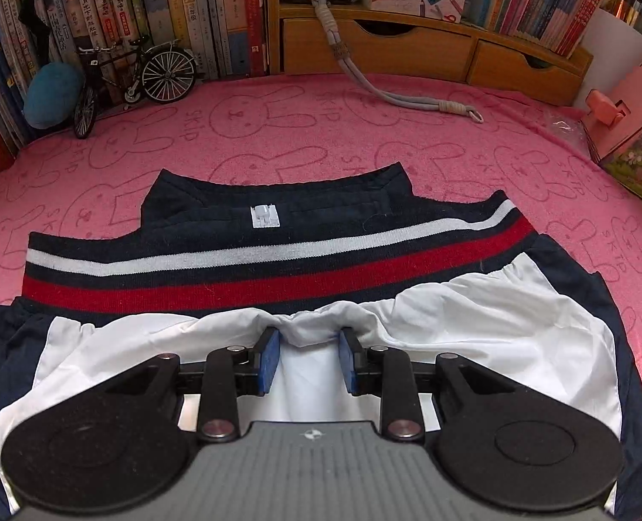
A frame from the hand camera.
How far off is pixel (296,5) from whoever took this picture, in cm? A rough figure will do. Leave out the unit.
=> 25
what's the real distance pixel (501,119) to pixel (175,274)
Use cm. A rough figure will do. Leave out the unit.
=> 38
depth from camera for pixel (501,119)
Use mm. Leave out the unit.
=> 309
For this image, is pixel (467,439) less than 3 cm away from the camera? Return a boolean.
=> False
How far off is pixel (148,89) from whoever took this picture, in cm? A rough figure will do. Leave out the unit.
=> 27
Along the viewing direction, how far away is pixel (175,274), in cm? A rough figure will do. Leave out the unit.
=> 15
